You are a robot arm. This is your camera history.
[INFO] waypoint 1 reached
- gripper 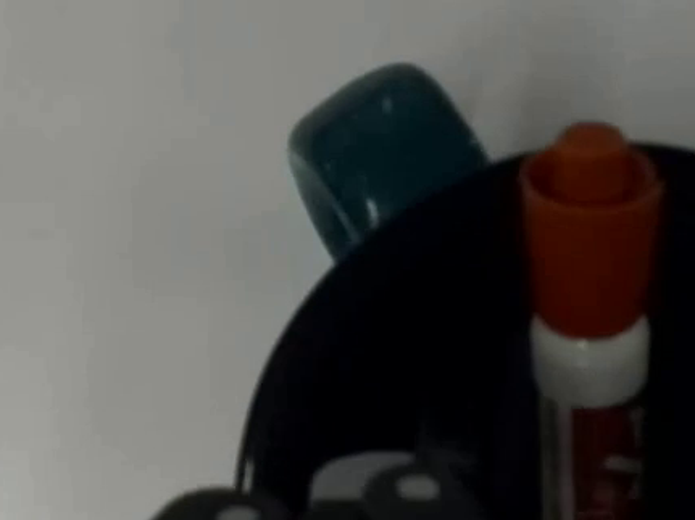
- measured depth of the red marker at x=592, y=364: 6.4 in
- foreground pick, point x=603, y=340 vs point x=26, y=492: point x=603, y=340
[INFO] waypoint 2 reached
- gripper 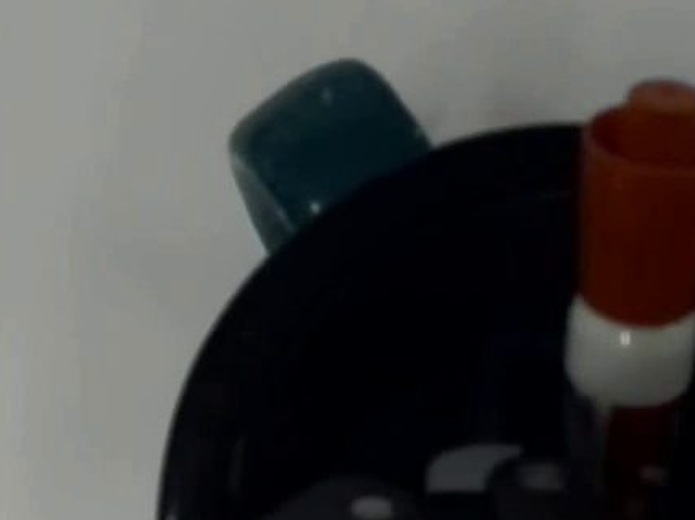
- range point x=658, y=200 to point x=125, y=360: 5.7 in
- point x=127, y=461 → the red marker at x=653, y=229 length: 5.6 in
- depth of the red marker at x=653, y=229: 5.1 in
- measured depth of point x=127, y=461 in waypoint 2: 9.4 in
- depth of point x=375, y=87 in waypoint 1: 7.8 in
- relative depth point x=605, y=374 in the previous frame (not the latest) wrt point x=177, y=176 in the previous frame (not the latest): -4.0 in
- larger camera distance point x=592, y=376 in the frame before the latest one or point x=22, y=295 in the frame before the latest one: point x=22, y=295 in the frame before the latest one
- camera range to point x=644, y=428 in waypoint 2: 5.6 in
